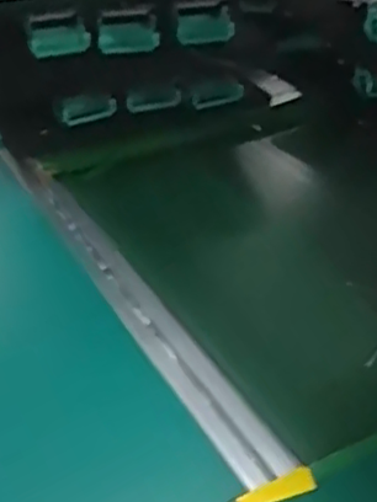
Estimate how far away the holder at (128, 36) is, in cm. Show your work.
Edges: (97, 39), (160, 35)
Physical size ≈ 7.5 cm
Apparent size = √((160 - 97)² + (39 - 35)²) = 63 px
Focal length ≈ 760 px
Depth = focal length · physical size / apparent size = 760 · 7.5 / 63 = 90.5 cm
